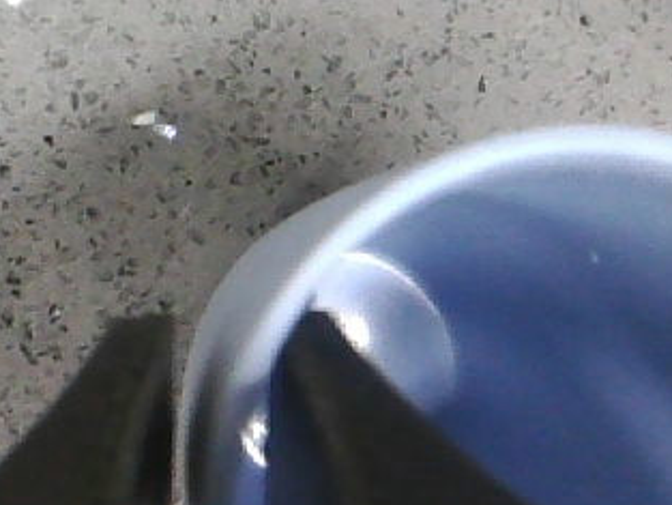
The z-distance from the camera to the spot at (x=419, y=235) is eighteen centimetres.
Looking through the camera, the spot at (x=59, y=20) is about twenty centimetres away.
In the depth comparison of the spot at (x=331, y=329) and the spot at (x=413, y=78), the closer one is the spot at (x=331, y=329).
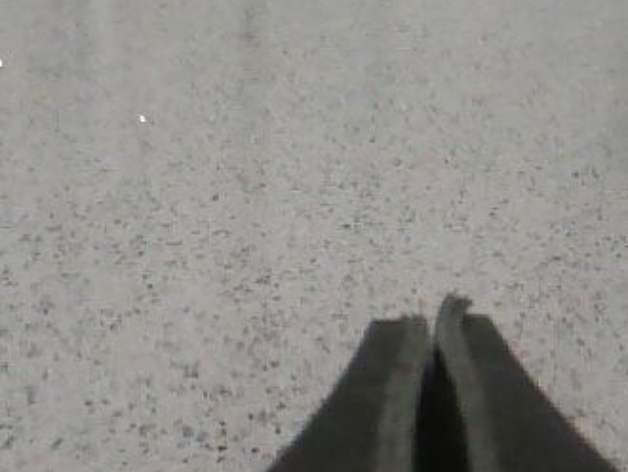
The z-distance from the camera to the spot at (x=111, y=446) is twenty-two centimetres.
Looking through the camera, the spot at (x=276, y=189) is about thirty-three centimetres away.
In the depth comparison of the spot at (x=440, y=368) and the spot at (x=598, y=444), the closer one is the spot at (x=440, y=368).
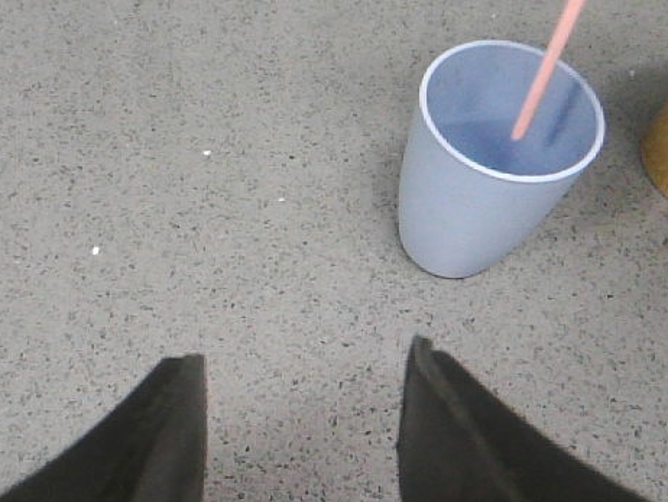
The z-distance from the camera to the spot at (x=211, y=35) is forty-five centimetres.
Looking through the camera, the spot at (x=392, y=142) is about forty-two centimetres away.
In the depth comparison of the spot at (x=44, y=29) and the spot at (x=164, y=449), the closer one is the spot at (x=164, y=449).
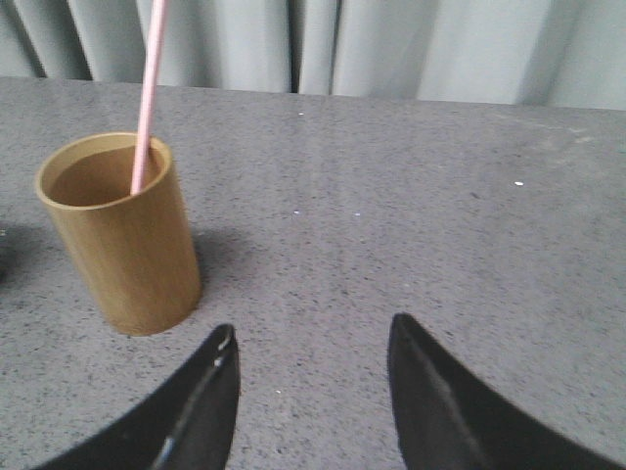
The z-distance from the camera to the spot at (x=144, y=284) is thirty-two centimetres.
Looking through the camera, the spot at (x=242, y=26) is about sixty centimetres away.
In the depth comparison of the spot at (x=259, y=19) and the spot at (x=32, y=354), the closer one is the spot at (x=32, y=354).
